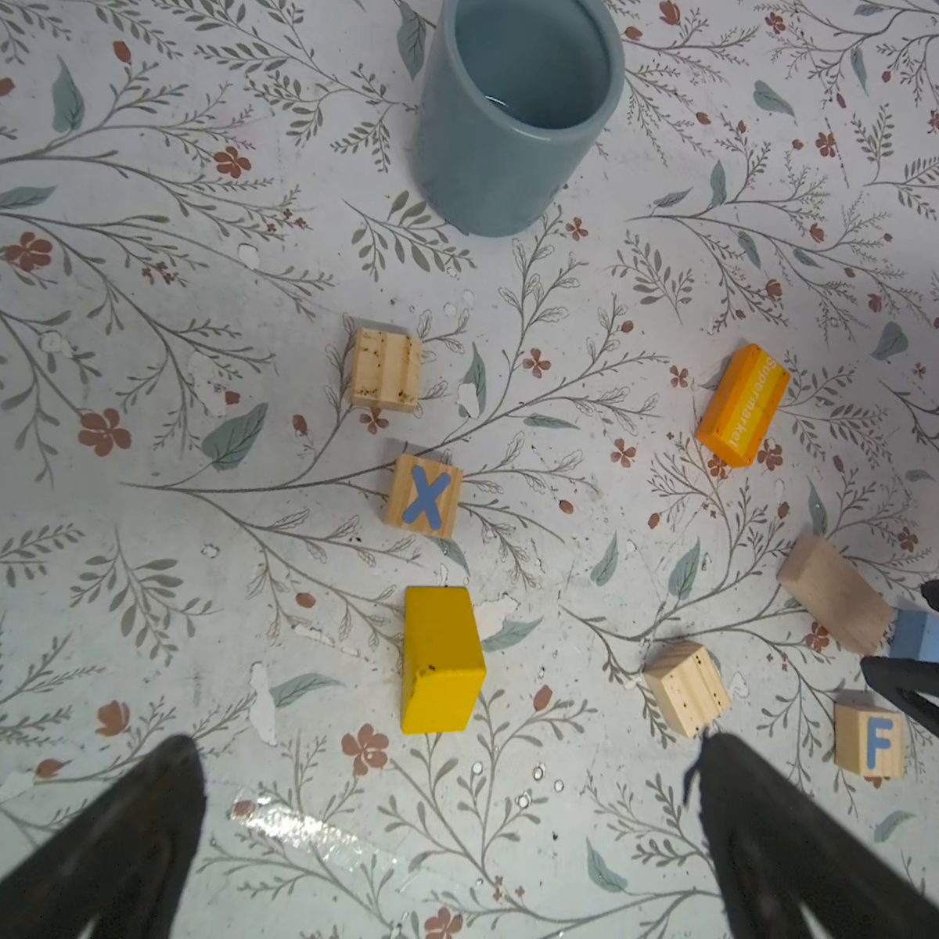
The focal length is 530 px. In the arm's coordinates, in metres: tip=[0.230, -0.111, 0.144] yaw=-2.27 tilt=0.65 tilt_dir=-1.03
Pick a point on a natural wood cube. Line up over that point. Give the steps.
Natural wood cube: pixel (388, 357)
Where the gripper would land: (373, 639)
Gap right in the image ≈ 0.003 m
Gap up in the image ≈ 0.116 m
Image right, in the arm's axes = (cos(yaw), sin(yaw)) = (cos(-2.27), sin(-2.27)) = (-0.644, -0.765)
Image up, in the arm's axes = (-sin(yaw), cos(yaw)) = (0.765, -0.644)
Move = gap right × image right + gap up × image up = 0.003 × (-0.644, -0.765) + 0.116 × (0.765, -0.644) = (0.087, -0.077) m
Target = tip + move = (0.230, -0.111) + (0.087, -0.077) = (0.317, -0.188) m
Length of the move = √(0.087² + (-0.077)²) = 0.116 m
Lined up to begin with (within 0.02 m)? 0.116 ≥ 0.02, so no
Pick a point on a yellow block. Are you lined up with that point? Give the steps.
Yellow block: pixel (440, 650)
Where the gripper would land: (373, 639)
Gap right in the image ≈ 0.025 m
Gap up in the image ≈ -0.002 m
Image right, in the arm's axes = (cos(yaw), sin(yaw)) = (cos(-2.27), sin(-2.27)) = (-0.644, -0.765)
Image up, in the arm's axes = (-sin(yaw), cos(yaw)) = (0.765, -0.644)
Move = gap right × image right + gap up × image up = 0.025 × (-0.644, -0.765) + (-0.002) × (0.765, -0.644) = (-0.018, -0.018) m
Target = tip + move = (0.230, -0.111) + (-0.018, -0.018) = (0.212, -0.129) m
Length of the move = √((-0.018)² + (-0.018)²) = 0.025 m
Lined up (within 0.02 m)? 0.025 ≥ 0.02, so no
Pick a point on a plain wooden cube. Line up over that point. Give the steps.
Plain wooden cube: pixel (822, 578)
Where the gripper would land: (373, 639)
Gap right in the image ≈ 0.235 m
Gap up in the image ≈ 0.021 m
Image right, in the arm's axes = (cos(yaw), sin(yaw)) = (cos(-2.27), sin(-2.27)) = (-0.644, -0.765)
Image up, in the arm's axes = (-sin(yaw), cos(yaw)) = (0.765, -0.644)
Move = gap right × image right + gap up × image up = 0.235 × (-0.644, -0.765) + 0.021 × (0.765, -0.644) = (-0.135, -0.193) m
Target = tip + move = (0.230, -0.111) + (-0.135, -0.193) = (0.095, -0.304) m
Length of the move = √((-0.135)² + (-0.193)²) = 0.236 m
Lined up to begin with (within 0.02 m)? 0.236 ≥ 0.02, so no
